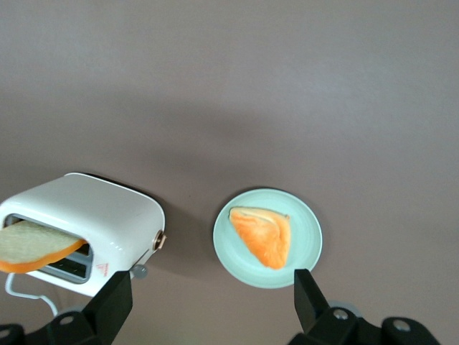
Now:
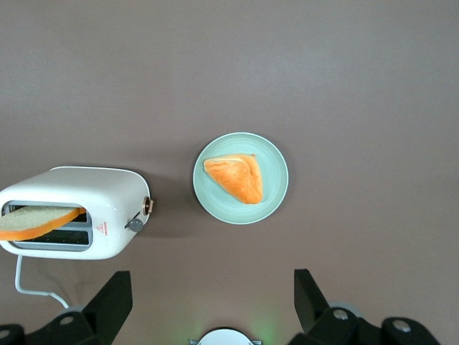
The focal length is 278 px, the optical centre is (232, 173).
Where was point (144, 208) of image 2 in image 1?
[154, 243]
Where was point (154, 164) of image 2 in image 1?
[177, 195]
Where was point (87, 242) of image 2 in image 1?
[84, 275]
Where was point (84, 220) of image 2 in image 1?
[86, 253]
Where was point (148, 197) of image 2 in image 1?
[161, 231]
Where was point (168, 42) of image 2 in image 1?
[226, 70]
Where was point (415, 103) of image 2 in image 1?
out of view
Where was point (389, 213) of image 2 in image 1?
[426, 320]
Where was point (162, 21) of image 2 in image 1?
[225, 46]
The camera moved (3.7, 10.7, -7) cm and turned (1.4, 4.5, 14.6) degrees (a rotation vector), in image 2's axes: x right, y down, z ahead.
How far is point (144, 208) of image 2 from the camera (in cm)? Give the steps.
Same point in image 1: (154, 243)
Lens distortion: small
Without the rotation = (154, 243) rotated by (-1.4, -4.5, -14.6) degrees = (151, 273)
Parallax in y = 273 − 208 = 65 px
Pixels from centre = 273 − 173 = 100 px
Depth = (focal length × move down − pixels from centre × move ahead) / parallax = (278 × 10.7 − 100 × (-7)) / 65 = (2974.6 − (-700)) / 65 = 3674.6 / 65 = 56.5 cm
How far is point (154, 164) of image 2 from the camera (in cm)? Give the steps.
Same point in image 1: (177, 195)
Lens distortion: small
Without the rotation = (177, 195) rotated by (-1.4, -4.5, -14.6) degrees = (162, 218)
Parallax in y = 218 − 164 = 54 px
Pixels from centre = 218 − 173 = 45 px
Depth = (focal length × move down − pixels from centre × move ahead) / parallax = (278 × 10.7 − 45 × (-7)) / 54 = (2974.6 − (-315)) / 54 = 3289.6 / 54 = 60.9 cm
